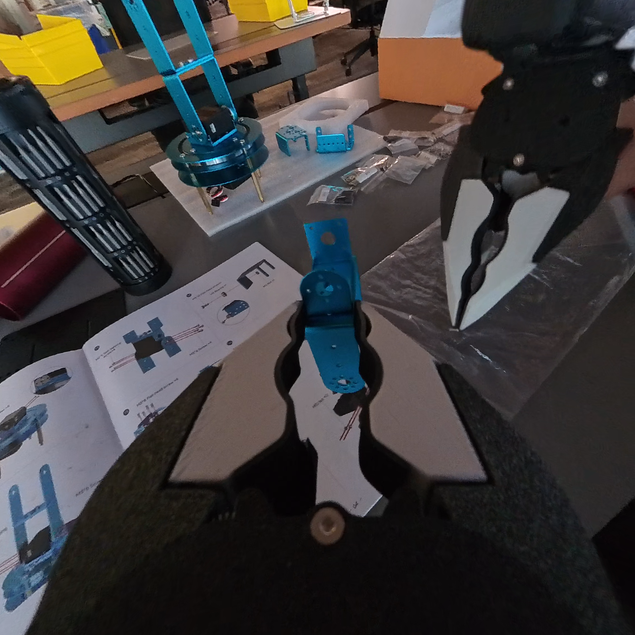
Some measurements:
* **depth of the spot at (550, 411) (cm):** 19.1
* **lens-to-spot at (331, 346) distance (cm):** 15.2
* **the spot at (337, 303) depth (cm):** 13.8
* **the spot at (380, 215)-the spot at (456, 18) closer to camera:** spot at (380, 215)
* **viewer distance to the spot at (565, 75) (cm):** 15.7
